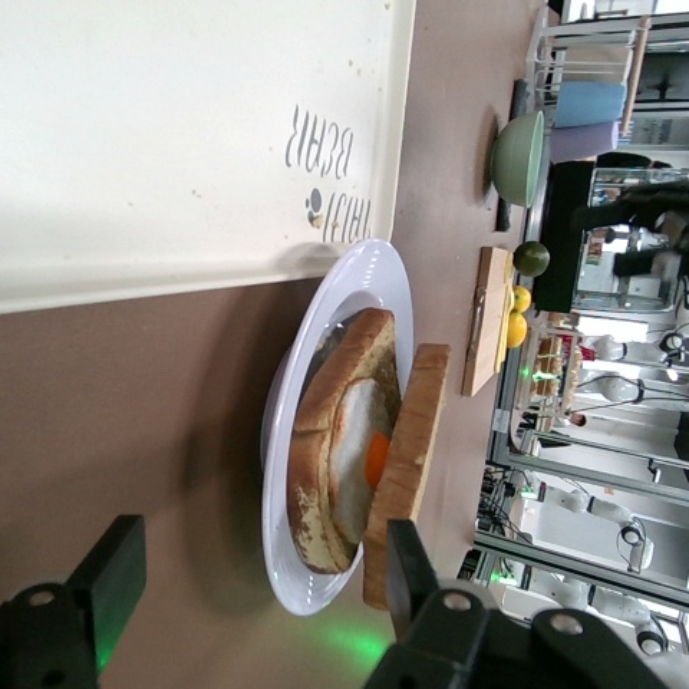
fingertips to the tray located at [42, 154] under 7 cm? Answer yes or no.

No

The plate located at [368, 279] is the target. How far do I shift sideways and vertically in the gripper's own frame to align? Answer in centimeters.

Aligning the claw with the plate located at [368, 279] in the gripper's frame takes 4.9 cm right and 8.9 cm up.

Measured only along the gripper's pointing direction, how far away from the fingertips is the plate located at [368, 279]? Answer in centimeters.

16.8 cm more.

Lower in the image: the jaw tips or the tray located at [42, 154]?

The jaw tips are lower in the image.

